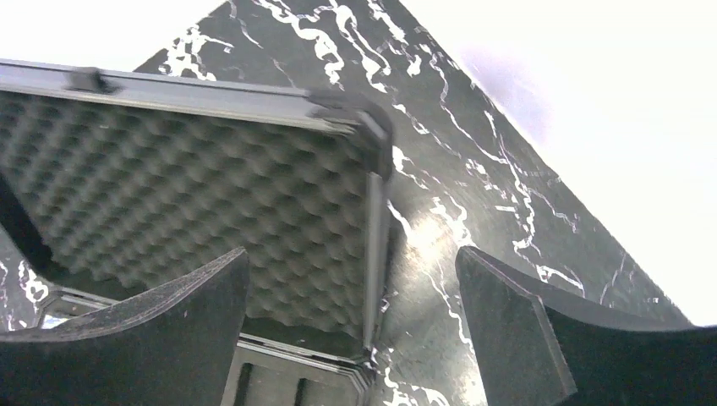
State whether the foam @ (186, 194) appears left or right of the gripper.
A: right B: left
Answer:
B
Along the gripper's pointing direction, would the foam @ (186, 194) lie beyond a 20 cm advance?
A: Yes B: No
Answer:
B
